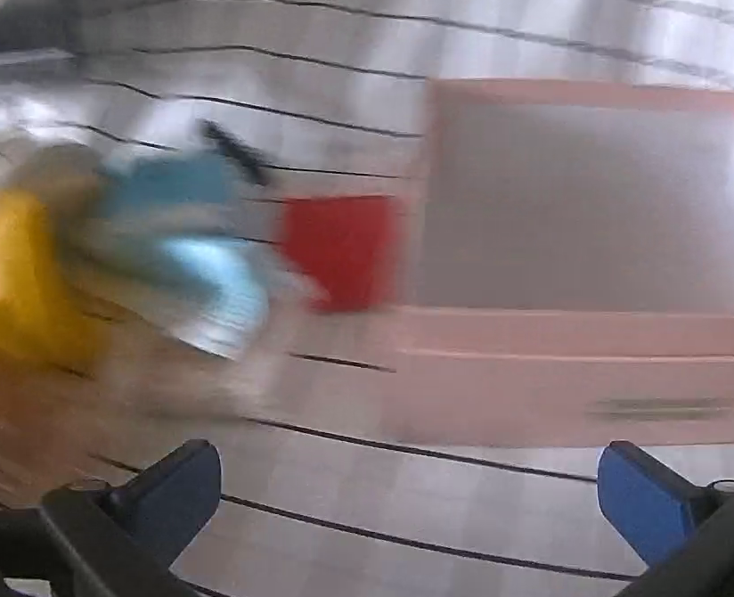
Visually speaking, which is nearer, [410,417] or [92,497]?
[92,497]

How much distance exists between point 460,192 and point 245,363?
0.155 meters

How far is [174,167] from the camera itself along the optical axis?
1.105 ft

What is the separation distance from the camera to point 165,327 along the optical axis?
0.900 ft

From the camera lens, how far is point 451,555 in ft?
0.733

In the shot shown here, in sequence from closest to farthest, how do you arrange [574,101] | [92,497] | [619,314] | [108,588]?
[108,588], [92,497], [619,314], [574,101]

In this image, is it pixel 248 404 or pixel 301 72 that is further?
pixel 301 72

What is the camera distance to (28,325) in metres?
0.270

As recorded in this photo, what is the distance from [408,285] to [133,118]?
258mm

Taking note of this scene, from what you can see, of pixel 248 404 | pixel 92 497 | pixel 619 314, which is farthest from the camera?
pixel 248 404

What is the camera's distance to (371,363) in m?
0.290

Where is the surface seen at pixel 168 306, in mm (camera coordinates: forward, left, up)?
(282, 87, -3)

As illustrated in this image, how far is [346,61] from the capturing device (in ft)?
1.349

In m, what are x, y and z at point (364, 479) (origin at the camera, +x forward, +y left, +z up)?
(0.247, 0.001, -0.069)

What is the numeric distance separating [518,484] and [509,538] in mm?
25

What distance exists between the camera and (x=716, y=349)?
210 millimetres

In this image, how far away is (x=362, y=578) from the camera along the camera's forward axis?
0.217m

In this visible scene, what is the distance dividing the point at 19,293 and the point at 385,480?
0.591 ft

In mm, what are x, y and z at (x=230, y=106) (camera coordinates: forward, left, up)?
(418, 91, 126)

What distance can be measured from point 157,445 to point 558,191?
246 millimetres

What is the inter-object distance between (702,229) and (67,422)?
0.333 metres

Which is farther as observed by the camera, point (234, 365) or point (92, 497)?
point (234, 365)

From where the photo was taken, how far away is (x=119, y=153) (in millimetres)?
405
